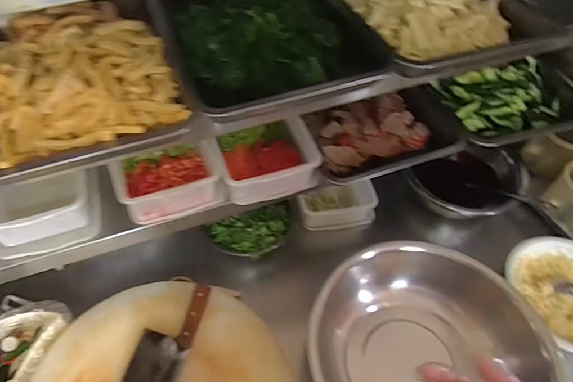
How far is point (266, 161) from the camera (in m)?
0.693
